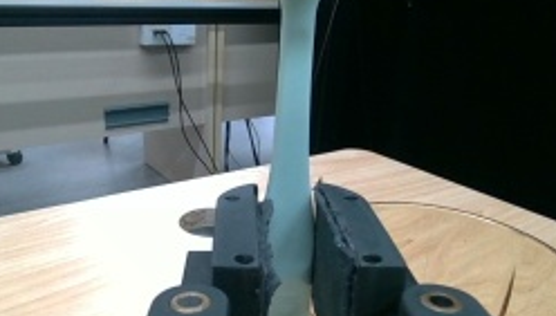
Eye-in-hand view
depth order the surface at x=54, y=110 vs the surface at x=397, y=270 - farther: the surface at x=54, y=110
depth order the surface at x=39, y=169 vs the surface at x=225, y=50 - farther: the surface at x=39, y=169
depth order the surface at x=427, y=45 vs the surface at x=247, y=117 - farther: the surface at x=247, y=117
